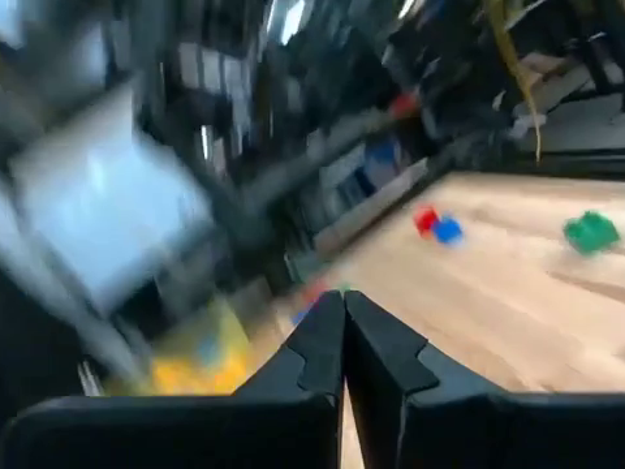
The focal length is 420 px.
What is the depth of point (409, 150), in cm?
304.5
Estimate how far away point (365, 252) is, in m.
0.718
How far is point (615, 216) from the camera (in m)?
0.394
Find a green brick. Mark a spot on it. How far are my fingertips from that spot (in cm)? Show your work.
Where the fingertips would meet: at (347, 309), depth ≈ 10.9 cm
Green brick: at (591, 233), depth ≈ 36.7 cm
Forward = object depth − fingertip depth = 36.7 − 10.9 = 25.8 cm
Right of the fingertips ≈ 23.9 cm
Down from the fingertips ≈ -2.1 cm
Distance = √(forward² + right² + down²) = √(25.8² + 23.9² + (-2.1)²) = 35.2 cm
